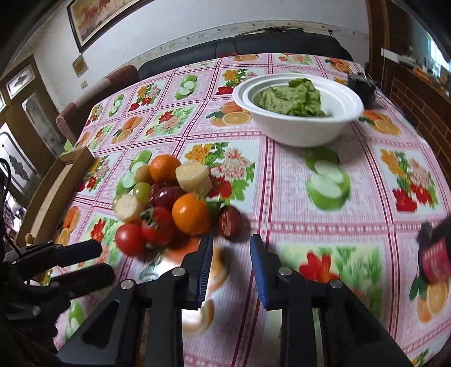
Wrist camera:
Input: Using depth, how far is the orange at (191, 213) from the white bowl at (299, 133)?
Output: The distance separating the orange at (191, 213) and the white bowl at (299, 133) is roughly 12.1 cm.
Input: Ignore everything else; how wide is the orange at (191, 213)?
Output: The width of the orange at (191, 213) is 3.0 cm.
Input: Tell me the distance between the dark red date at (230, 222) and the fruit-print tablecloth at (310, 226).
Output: The vector from the dark red date at (230, 222) to the fruit-print tablecloth at (310, 226) has a length of 6.7 cm.
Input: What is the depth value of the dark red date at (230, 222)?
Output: The distance from the camera to the dark red date at (230, 222) is 13.3 cm.
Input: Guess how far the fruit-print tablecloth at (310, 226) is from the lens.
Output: Measured from the camera, the fruit-print tablecloth at (310, 226) is 13.2 cm away.
